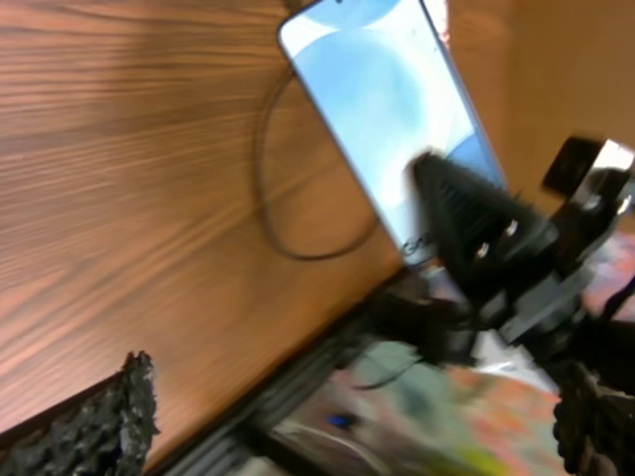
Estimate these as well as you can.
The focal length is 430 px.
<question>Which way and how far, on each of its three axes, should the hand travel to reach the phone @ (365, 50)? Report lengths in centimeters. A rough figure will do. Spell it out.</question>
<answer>Right zero centimetres, up six centimetres, forward seventeen centimetres</answer>
